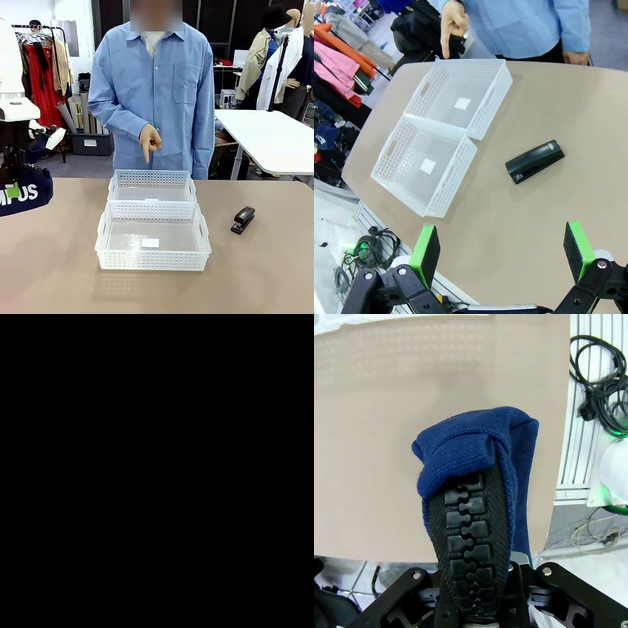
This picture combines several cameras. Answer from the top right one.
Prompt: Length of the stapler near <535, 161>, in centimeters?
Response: 11.0 centimeters

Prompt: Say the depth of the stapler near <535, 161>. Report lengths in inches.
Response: 18.0 inches

